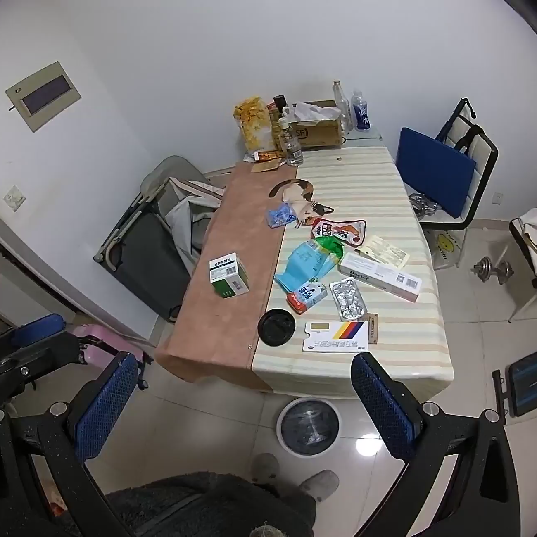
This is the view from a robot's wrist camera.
- object width the black cup lid at pixel x=277, y=325: 3.5in
- sensor-to-cardboard box at pixel x=405, y=286 distance: 19.3in
- the black cup lid at pixel x=277, y=325 depth: 22.9in
